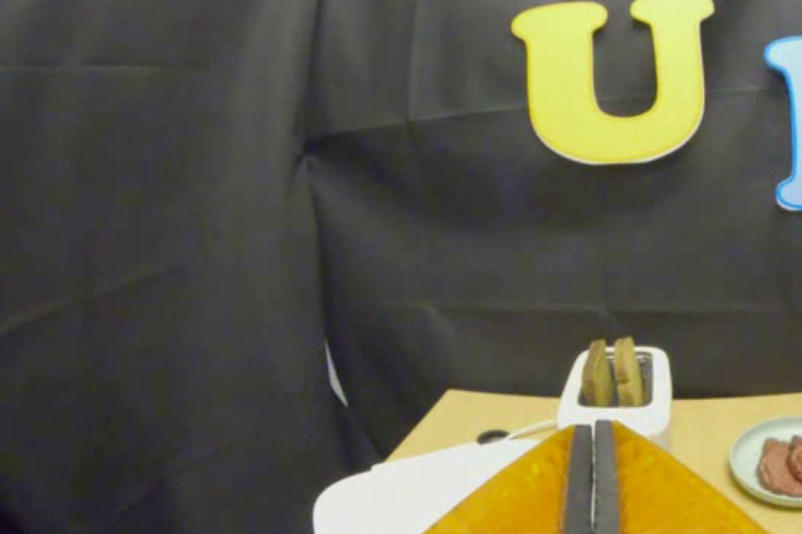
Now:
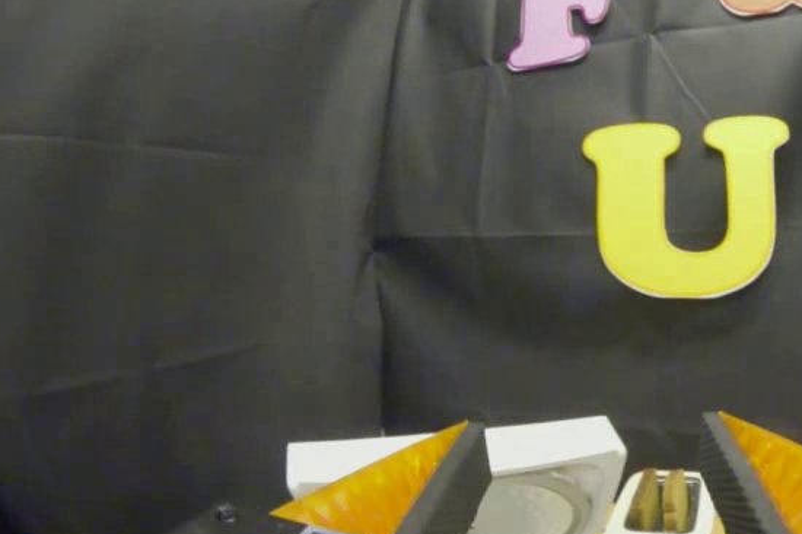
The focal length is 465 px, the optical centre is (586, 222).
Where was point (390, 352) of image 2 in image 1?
[326, 252]
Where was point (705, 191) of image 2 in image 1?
[633, 61]
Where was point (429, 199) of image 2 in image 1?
[359, 96]
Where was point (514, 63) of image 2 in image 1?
out of view
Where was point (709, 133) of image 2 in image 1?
[636, 8]
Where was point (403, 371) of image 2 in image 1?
[341, 269]
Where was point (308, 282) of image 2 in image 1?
[242, 187]
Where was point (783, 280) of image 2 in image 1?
[716, 147]
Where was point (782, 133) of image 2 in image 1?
[707, 7]
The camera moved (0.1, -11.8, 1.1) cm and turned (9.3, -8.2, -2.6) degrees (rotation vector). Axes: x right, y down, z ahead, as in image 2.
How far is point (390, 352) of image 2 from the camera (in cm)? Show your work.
In image 1: (326, 252)
Lens distortion: too large to triangulate
Estimated depth ≈ 99.1 cm
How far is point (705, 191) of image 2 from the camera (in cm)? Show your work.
In image 1: (633, 61)
Lens distortion: too large to triangulate
Estimated depth ≈ 77.9 cm
